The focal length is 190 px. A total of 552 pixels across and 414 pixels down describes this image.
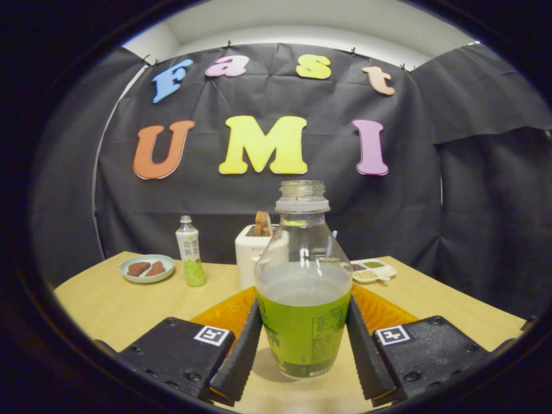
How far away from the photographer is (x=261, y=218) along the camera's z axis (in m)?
0.503

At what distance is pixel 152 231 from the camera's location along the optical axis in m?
0.662

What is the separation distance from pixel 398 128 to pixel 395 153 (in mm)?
174

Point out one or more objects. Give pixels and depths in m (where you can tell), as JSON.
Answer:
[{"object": "small capped bottle", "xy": [190, 253], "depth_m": 0.438}, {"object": "uncapped clear bottle", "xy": [303, 287]}, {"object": "white divided dish", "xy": [373, 270], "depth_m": 0.491}, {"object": "white toaster", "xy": [252, 253], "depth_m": 0.396}, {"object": "orange ribbed coaster", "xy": [221, 313], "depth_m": 0.096}, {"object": "wooden table", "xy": [106, 305]}]

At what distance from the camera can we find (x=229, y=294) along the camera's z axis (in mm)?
421

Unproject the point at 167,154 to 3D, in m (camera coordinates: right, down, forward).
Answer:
(-0.475, -0.252, 0.663)

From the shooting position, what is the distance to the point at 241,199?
26.96 inches

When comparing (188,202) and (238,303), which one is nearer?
(238,303)

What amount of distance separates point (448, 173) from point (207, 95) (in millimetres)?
1294

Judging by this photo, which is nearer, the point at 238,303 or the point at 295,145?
the point at 238,303

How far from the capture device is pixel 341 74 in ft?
2.260

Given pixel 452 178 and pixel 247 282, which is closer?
pixel 247 282

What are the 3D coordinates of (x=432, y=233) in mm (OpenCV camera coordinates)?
(809, 157, 702)

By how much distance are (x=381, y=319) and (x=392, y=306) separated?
0.017 m

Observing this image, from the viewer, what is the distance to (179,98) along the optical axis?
0.656 metres

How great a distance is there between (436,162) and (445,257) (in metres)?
0.609

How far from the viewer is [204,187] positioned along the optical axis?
676 mm

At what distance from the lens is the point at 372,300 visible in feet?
0.317
